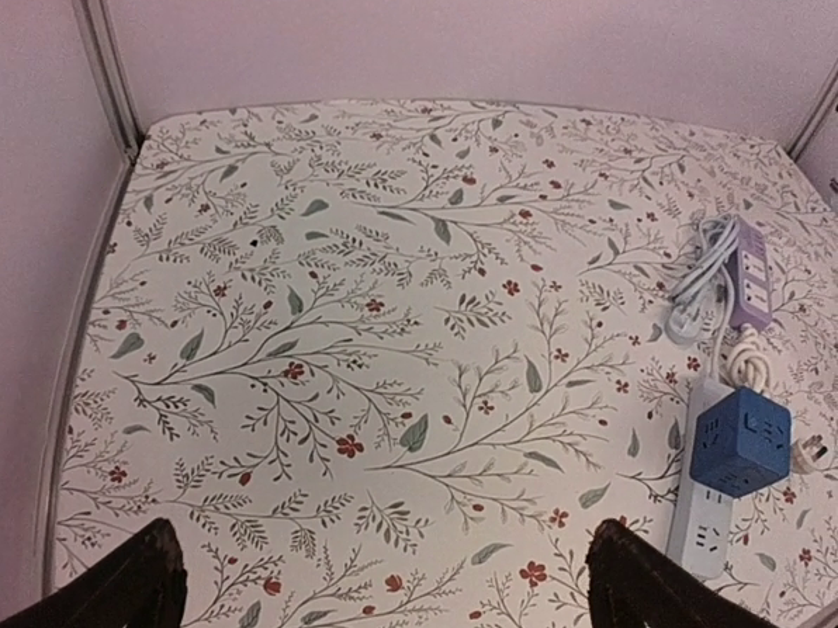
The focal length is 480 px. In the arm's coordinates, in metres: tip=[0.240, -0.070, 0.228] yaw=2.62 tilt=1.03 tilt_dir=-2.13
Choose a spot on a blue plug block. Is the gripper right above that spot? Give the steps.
Blue plug block: pixel (743, 439)
Spot straight below the gripper: (362, 582)
Gap right in the image ≈ 0.259 m
Gap up in the image ≈ 0.063 m
Image right, in the arm's axes = (cos(yaw), sin(yaw)) = (cos(2.62), sin(2.62)) = (-0.867, 0.498)
Image up, in the arm's axes = (-sin(yaw), cos(yaw)) = (-0.498, -0.867)
Move = gap right × image right + gap up × image up = 0.259 × (-0.867, 0.498) + 0.063 × (-0.498, -0.867) = (-0.256, 0.074) m
New position = tip + move = (0.240, -0.070) + (-0.256, 0.074) = (-0.016, 0.004) m
Length of the move = √((-0.256)² + 0.074²) = 0.266 m
Lined up (within 0.02 m)? 0.266 ≥ 0.02, so no
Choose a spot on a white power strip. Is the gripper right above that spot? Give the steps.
White power strip: pixel (702, 519)
Spot straight below the gripper: (362, 582)
Gap right in the image ≈ 0.254 m
Gap up in the image ≈ 0.019 m
Image right, in the arm's axes = (cos(yaw), sin(yaw)) = (cos(2.62), sin(2.62)) = (-0.867, 0.498)
Image up, in the arm's axes = (-sin(yaw), cos(yaw)) = (-0.498, -0.867)
Move = gap right × image right + gap up × image up = 0.254 × (-0.867, 0.498) + 0.019 × (-0.498, -0.867) = (-0.230, 0.110) m
New position = tip + move = (0.240, -0.070) + (-0.230, 0.110) = (0.010, 0.040) m
Length of the move = √((-0.230)² + 0.110²) = 0.255 m
Lined up (within 0.02 m)? 0.255 ≥ 0.02, so no
